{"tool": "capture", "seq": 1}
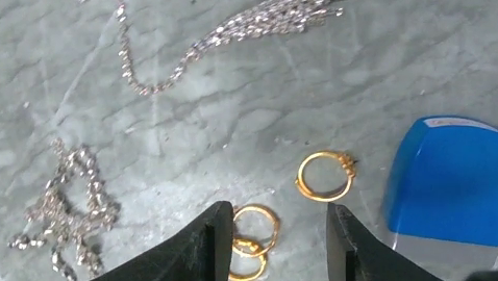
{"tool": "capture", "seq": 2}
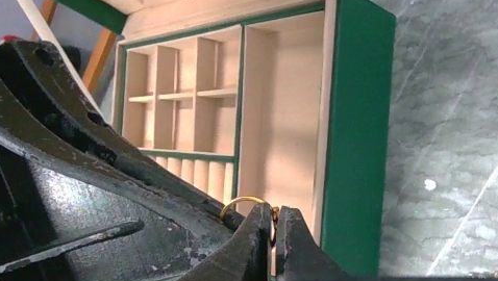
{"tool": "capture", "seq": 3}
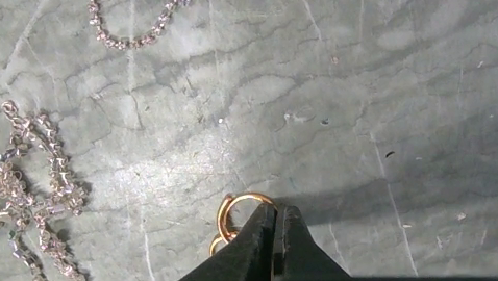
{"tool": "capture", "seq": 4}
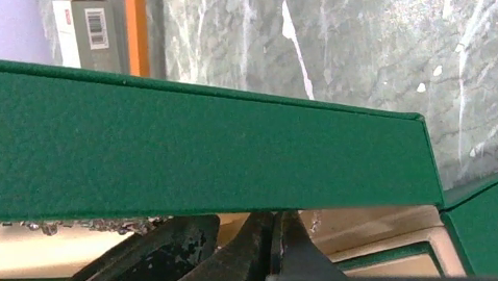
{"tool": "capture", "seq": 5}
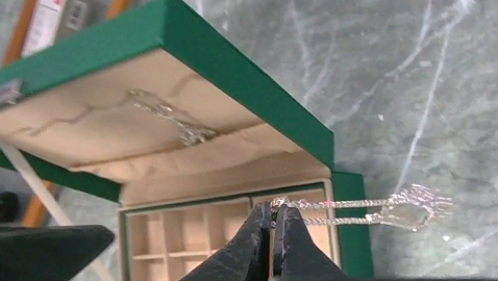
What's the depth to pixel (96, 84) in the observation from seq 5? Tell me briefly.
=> It's roughly 270 mm from the lens.
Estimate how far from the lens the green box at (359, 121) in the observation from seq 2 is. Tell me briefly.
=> Maybe 250 mm.
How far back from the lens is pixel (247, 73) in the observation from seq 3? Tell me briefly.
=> Depth: 133 mm.
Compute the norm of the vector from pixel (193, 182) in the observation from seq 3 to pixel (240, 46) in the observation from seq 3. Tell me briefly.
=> It comes to 48 mm.
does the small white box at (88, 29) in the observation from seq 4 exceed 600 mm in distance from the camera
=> No.
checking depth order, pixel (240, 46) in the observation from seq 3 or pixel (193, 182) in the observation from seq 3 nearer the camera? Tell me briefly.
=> Pixel (240, 46) in the observation from seq 3 is in front.
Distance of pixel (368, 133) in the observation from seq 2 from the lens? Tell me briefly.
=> 256 mm from the camera.
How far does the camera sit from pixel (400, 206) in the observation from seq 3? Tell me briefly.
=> 144 mm or so.
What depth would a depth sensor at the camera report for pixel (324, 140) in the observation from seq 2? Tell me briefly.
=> It's roughly 234 mm from the lens.
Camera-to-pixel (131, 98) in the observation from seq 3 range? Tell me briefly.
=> That's 141 mm.
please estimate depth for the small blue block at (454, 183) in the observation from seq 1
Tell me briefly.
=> 151 mm from the camera.
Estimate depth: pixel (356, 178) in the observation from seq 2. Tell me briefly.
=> The camera is 250 mm from pixel (356, 178) in the observation from seq 2.
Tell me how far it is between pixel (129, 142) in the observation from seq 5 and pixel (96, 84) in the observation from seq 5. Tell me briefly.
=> ~87 mm
